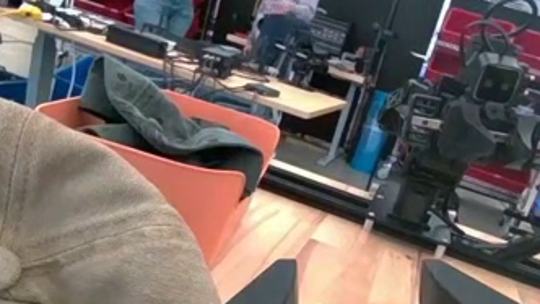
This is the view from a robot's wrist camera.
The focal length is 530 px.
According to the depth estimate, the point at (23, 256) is 19.4 cm from the camera.
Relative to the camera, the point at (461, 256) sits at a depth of 73.1 cm.
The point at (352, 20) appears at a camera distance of 511.5 cm.
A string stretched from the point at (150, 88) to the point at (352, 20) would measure 480.2 cm.
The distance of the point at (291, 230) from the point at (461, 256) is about 25.9 cm.
